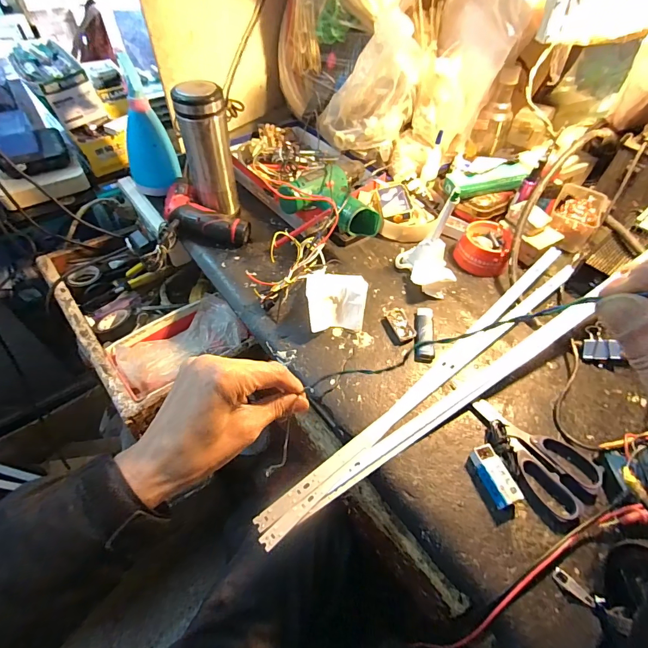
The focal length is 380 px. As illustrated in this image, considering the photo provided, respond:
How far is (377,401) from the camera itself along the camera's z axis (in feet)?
1.540

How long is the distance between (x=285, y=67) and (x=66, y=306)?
62.2cm

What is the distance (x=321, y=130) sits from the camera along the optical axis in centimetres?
72.2

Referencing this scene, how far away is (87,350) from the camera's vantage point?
563mm

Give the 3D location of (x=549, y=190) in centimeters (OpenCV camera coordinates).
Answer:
(37.3, -22.0, 63.2)

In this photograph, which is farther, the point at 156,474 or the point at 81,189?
the point at 81,189

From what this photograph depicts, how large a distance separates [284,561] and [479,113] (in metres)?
0.789

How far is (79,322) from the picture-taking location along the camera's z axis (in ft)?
1.969

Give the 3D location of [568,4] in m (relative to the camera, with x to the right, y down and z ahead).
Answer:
(0.321, -0.419, 0.500)

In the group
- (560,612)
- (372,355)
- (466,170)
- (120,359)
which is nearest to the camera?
(560,612)

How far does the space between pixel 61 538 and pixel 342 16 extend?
0.813 metres

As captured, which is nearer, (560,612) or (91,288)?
(560,612)

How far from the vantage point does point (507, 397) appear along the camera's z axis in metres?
0.484

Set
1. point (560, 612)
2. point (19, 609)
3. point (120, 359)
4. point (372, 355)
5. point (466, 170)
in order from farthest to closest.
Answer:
1. point (466, 170)
2. point (120, 359)
3. point (372, 355)
4. point (560, 612)
5. point (19, 609)

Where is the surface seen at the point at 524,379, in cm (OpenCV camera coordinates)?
(26.2, 7.3, 50.0)

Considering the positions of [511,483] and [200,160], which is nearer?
[511,483]

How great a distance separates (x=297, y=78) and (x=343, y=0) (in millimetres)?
171

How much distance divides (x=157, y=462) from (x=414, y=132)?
672mm

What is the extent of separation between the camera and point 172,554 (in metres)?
1.009

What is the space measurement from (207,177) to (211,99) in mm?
113

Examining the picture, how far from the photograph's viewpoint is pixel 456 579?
14.76 inches

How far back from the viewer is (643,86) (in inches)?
22.32

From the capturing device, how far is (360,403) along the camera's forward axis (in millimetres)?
467
